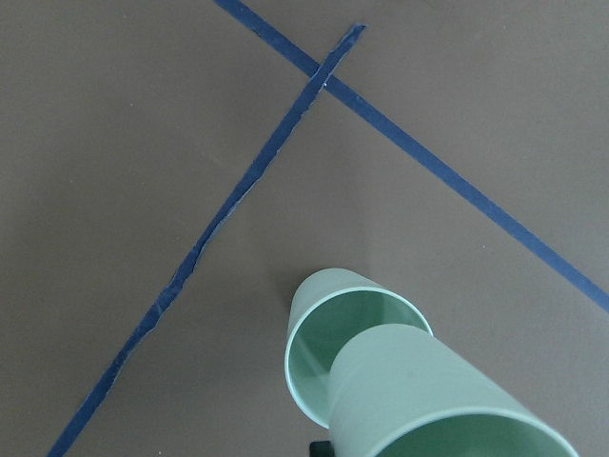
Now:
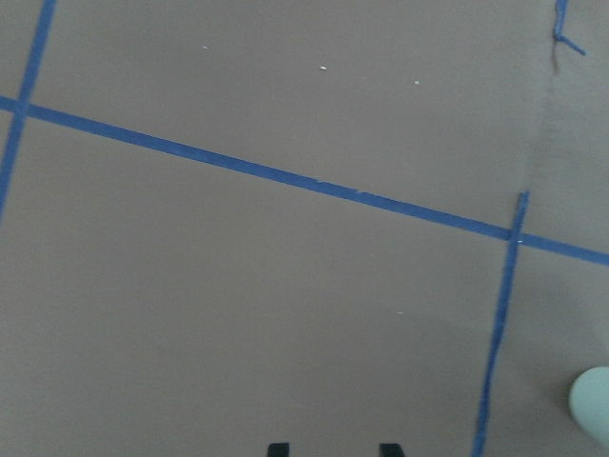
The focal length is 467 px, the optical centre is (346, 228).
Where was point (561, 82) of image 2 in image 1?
out of view
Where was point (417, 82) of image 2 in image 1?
out of view
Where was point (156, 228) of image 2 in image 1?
out of view
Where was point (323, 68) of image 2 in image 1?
out of view
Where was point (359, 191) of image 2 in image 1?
out of view
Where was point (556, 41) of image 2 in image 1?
out of view
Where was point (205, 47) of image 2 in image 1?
out of view
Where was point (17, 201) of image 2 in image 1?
out of view
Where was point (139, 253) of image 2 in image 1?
out of view
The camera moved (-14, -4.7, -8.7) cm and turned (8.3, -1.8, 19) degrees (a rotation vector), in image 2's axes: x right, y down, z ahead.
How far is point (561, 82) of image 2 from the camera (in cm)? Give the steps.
In image 1: out of view, so can't triangulate
Depth ≈ 41.2 cm
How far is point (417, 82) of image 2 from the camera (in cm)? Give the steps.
In image 1: out of view, so can't triangulate
Depth ≈ 39.4 cm
